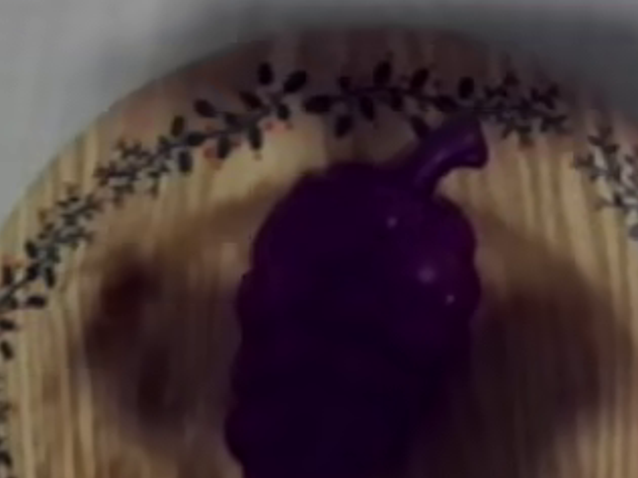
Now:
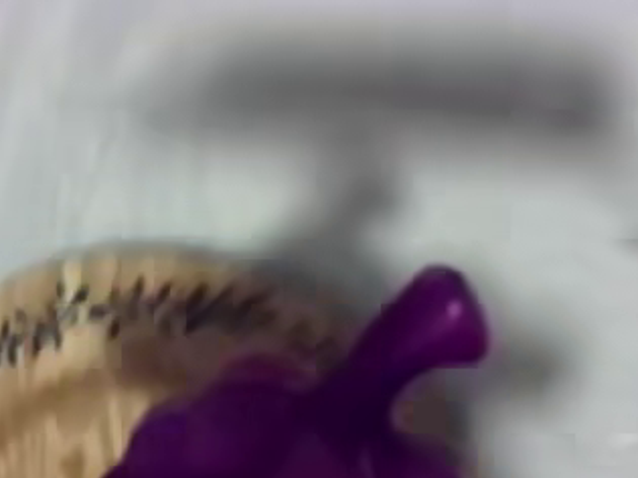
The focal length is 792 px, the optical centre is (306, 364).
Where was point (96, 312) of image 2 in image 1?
[316, 105]
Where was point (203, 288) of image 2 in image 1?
[473, 77]
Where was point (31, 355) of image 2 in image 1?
[213, 160]
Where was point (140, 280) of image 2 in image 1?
[385, 63]
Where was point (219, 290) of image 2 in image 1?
[498, 81]
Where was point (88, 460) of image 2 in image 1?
hidden
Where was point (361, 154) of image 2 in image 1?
out of view
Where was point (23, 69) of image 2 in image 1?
out of view
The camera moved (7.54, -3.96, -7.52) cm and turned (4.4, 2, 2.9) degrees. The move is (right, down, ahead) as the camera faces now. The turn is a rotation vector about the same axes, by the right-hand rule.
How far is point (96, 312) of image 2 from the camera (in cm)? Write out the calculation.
Match in image 1: (316, 105)
Lens distortion: too large to triangulate
Estimated depth ~ 30.9 cm
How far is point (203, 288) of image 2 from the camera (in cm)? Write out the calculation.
Match in image 1: (473, 77)
Lens distortion: too large to triangulate
Estimated depth ~ 29.6 cm
